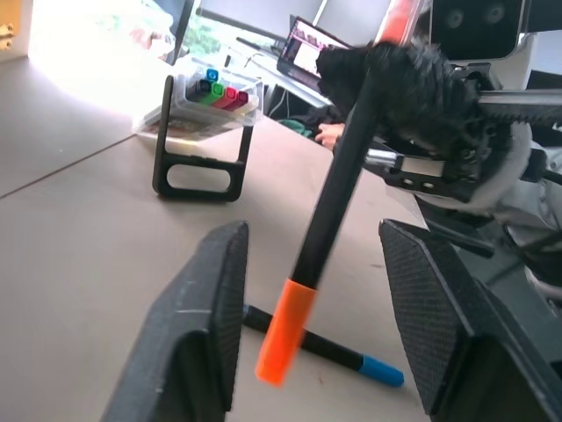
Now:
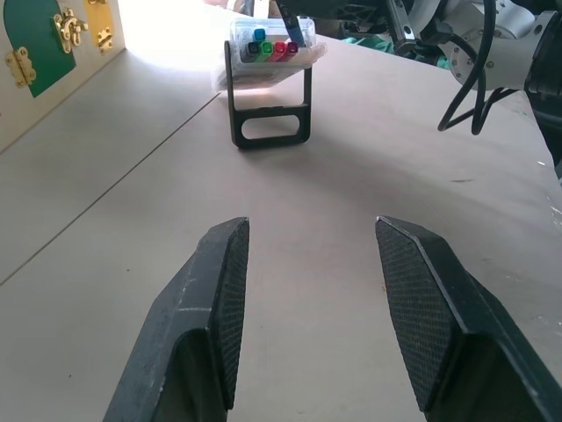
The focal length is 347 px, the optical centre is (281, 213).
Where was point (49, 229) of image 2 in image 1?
out of view
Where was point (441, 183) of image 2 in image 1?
[362, 265]
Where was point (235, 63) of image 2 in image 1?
[177, 100]
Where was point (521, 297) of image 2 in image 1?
hidden
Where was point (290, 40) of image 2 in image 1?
[241, 89]
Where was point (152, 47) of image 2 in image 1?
[64, 65]
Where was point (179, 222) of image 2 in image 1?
[69, 274]
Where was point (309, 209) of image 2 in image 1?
hidden
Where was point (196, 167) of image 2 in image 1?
[101, 207]
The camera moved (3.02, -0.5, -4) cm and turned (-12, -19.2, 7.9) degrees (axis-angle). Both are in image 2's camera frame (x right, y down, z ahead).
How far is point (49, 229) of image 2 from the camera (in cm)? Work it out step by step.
Match in image 1: out of view, so can't triangulate
Estimated depth: about 22.6 cm
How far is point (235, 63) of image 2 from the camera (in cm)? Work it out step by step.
Match in image 1: (177, 100)
Lens distortion: small
Corrected for the turn = (177, 100) rotated by (12, 19.2, -7.9) degrees = (272, 29)
Shift in x = 272 - 235 = 37 px
Pixels from centre = 272 - 281 = -9 px
Depth = (focal length * move right - pixels from centre * move ahead) / shift = (347 * 3.02 - (-9) * (-4)) / 37 = (1047.94 - 36) / 37 = 1011.94 / 37 = 27.3 cm
